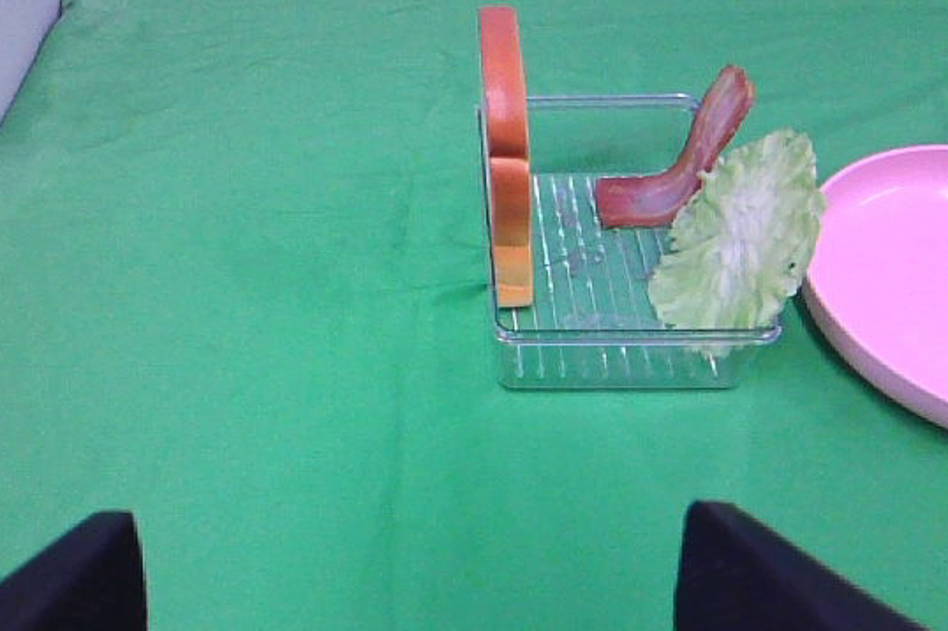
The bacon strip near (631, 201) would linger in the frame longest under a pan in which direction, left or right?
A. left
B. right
B
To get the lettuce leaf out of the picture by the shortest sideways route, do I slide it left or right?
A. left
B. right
B
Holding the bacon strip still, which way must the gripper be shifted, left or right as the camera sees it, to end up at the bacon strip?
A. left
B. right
B
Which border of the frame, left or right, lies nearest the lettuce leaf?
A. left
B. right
B
